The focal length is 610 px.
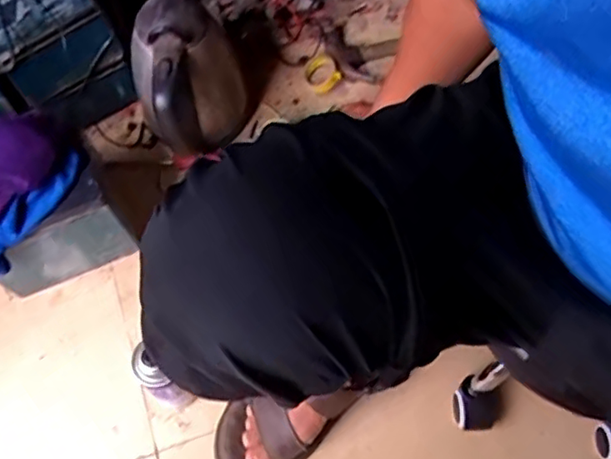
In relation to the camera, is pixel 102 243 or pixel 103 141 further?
pixel 103 141

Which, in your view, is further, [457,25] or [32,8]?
[32,8]

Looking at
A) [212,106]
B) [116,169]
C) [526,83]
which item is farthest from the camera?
[116,169]

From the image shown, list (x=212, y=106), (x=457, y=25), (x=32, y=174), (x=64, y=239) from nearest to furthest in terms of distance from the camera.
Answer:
(x=457, y=25)
(x=32, y=174)
(x=64, y=239)
(x=212, y=106)

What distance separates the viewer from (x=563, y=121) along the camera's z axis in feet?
0.972

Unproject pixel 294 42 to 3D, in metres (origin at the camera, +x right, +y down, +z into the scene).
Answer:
(-0.018, -0.313, 1.024)

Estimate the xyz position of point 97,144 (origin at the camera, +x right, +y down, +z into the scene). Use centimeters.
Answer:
(-33.0, -13.4, 96.3)

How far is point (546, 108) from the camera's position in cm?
30.2

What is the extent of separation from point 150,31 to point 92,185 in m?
0.209

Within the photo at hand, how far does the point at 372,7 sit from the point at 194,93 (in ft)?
1.404

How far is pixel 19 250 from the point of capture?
73.1 cm

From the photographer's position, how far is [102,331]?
0.837m

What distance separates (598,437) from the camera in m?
0.744

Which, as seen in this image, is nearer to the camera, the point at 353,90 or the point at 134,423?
the point at 134,423

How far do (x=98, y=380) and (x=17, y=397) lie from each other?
0.106 metres

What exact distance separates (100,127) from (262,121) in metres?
0.257

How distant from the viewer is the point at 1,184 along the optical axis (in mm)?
684

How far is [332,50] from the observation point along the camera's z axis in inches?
39.48

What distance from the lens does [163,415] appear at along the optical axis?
2.570 ft

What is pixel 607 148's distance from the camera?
0.281 m

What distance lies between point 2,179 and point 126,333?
10.51 inches

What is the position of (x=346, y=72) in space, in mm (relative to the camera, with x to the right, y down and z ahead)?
(66, -256, 992)

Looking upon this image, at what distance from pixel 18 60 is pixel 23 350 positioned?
15.17 inches
